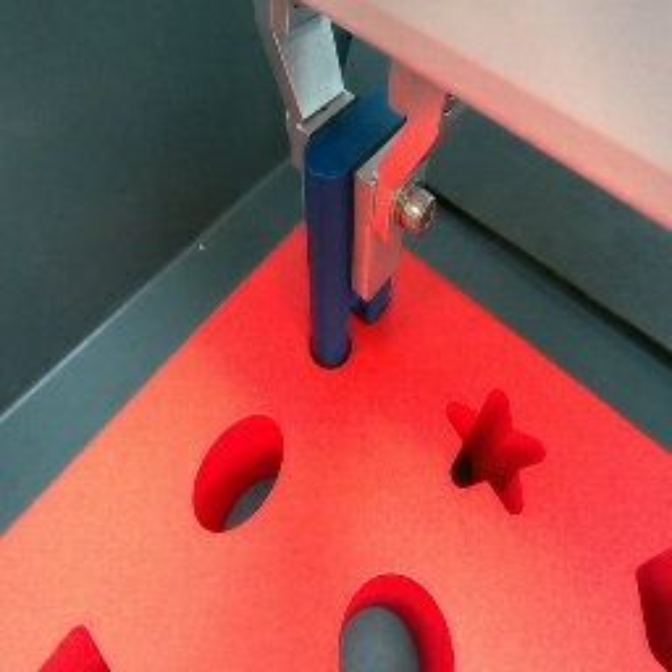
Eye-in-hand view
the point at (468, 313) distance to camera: 18 centimetres
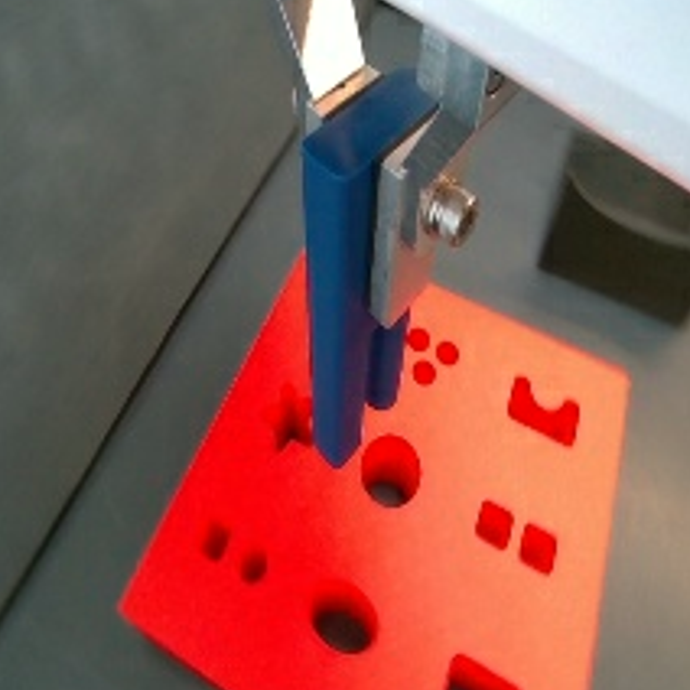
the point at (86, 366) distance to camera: 35 centimetres
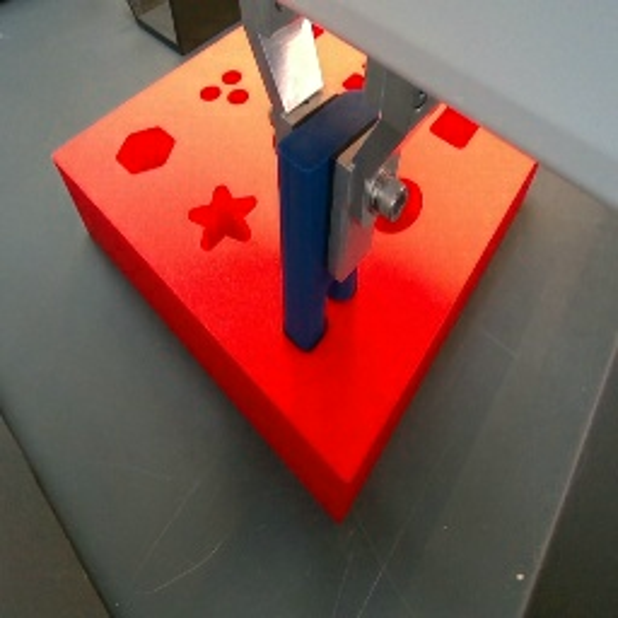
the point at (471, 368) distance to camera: 22 centimetres
